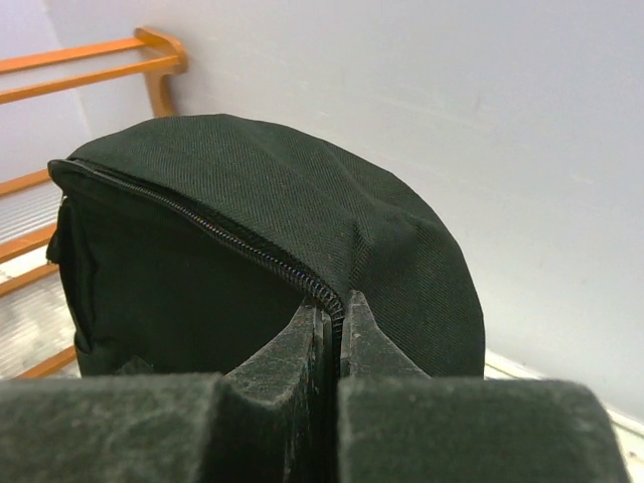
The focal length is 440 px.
* **the top zipper located at (x=218, y=236) observed depth:** 15.3 centimeters
* **the spot at (x=397, y=249) z-depth:** 17.0 centimeters
* **the spot at (x=528, y=337) z distance from camera:** 52.1 centimeters
* **the spot at (x=528, y=90) vs the spot at (x=303, y=192) closest:** the spot at (x=303, y=192)
